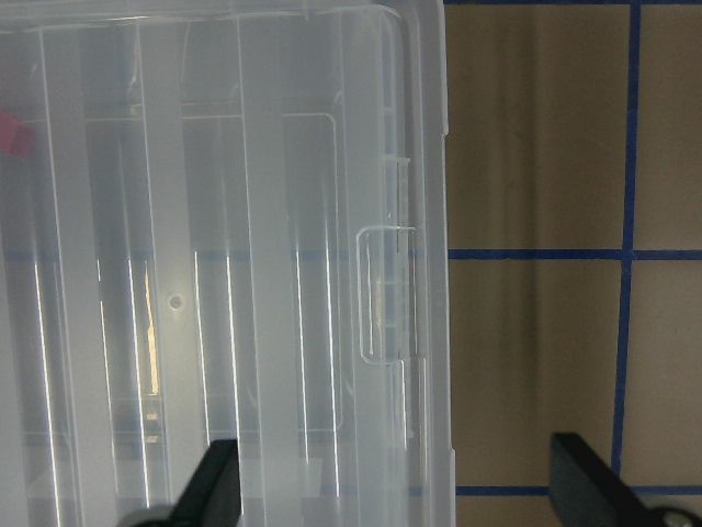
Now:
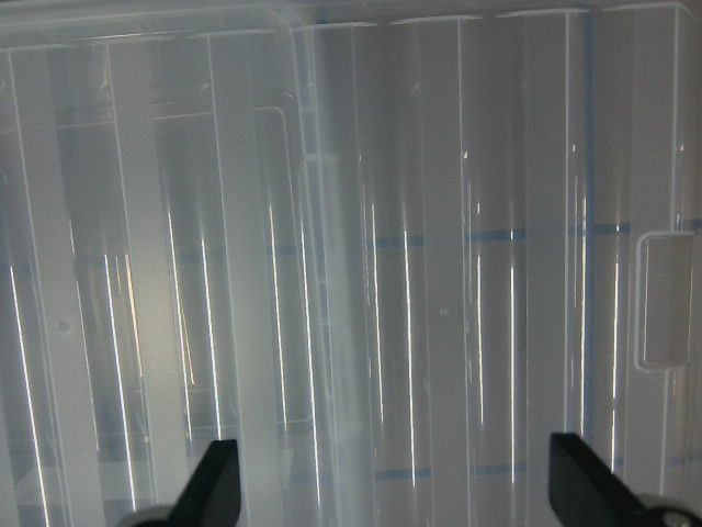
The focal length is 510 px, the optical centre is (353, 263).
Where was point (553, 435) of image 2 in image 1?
on the gripper
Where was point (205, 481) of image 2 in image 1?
on the gripper
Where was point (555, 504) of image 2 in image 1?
on the gripper
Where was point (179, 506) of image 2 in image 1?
on the gripper
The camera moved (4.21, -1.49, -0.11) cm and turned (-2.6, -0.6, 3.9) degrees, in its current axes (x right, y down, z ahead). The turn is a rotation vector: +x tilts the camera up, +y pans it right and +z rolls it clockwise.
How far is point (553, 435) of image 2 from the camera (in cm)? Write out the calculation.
Match in image 1: it moves with the camera, so can't triangulate
Depth ≈ 14.3 cm
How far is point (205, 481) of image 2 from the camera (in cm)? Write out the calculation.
Match in image 1: it moves with the camera, so can't triangulate
Depth ≈ 12.0 cm
